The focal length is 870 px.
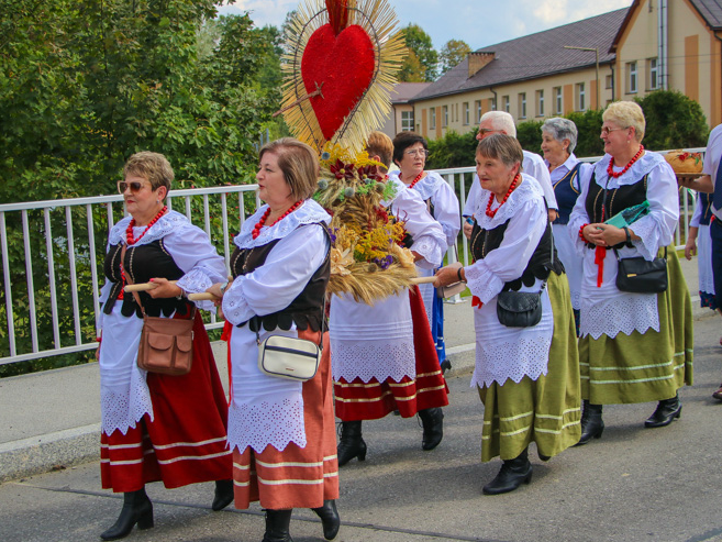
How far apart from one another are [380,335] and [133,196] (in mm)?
1725

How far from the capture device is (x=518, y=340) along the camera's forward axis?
461cm

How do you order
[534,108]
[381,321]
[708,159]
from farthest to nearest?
[534,108] → [708,159] → [381,321]

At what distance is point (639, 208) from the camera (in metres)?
5.35

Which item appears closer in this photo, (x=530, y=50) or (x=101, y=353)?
(x=101, y=353)

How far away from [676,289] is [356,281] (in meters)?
2.38

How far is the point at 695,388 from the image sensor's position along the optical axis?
21.4 feet

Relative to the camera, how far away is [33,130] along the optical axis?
963cm

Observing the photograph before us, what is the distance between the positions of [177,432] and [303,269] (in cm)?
125

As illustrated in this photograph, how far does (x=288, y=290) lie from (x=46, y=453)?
2638 millimetres

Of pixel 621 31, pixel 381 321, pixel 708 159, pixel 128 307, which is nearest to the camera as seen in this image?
pixel 128 307

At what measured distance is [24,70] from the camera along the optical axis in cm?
962

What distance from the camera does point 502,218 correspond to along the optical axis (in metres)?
4.55

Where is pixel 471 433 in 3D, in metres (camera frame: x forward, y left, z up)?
(5.76, -0.73, -1.07)

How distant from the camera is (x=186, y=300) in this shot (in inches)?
171

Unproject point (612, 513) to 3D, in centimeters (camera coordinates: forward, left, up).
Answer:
(416, -120, -115)

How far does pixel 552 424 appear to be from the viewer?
15.3 feet

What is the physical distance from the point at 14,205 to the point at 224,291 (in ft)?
11.5

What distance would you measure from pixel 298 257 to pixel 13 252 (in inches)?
173

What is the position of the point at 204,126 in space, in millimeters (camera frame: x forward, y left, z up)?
(10275, 1850, 1707)

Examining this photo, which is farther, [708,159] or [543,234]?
[708,159]

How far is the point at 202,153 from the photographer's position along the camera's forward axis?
33.6 ft
